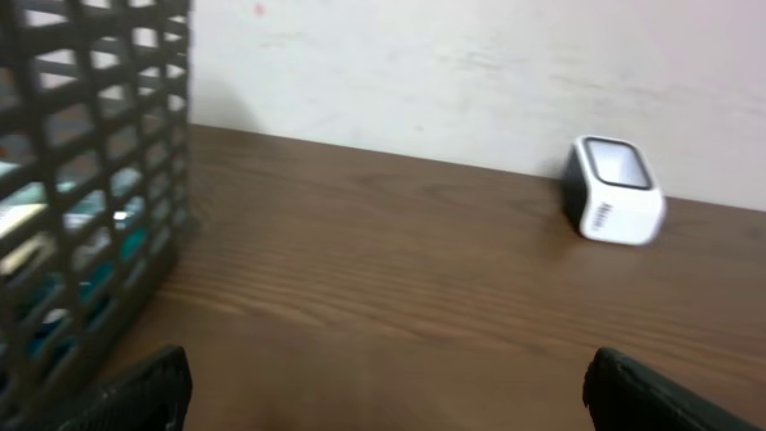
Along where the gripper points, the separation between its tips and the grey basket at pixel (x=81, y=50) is 11.5 cm.
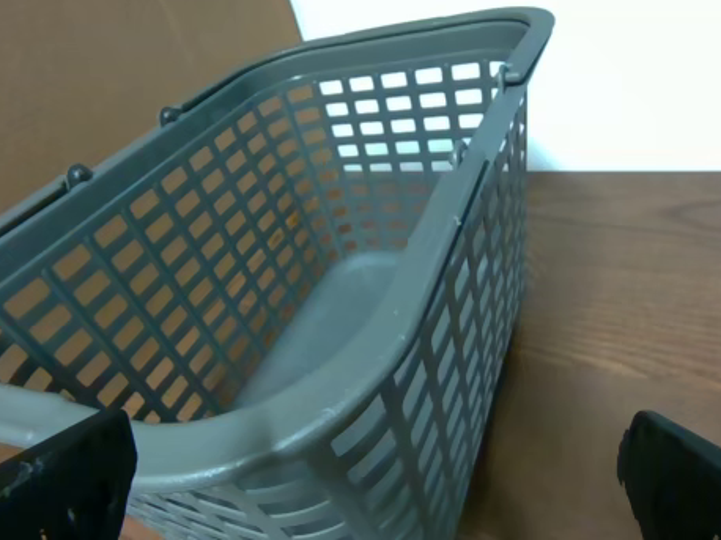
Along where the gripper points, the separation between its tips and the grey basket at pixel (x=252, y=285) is 35.5 cm.
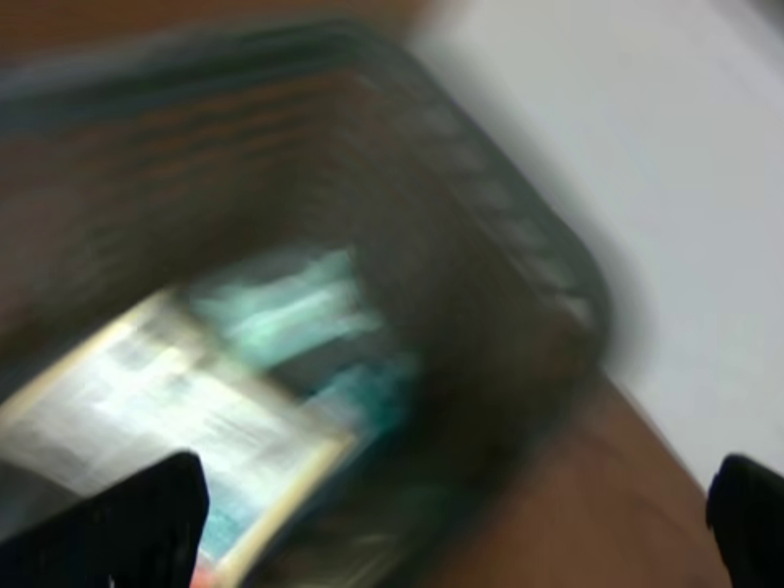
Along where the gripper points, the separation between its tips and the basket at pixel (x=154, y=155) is 22.2 cm.
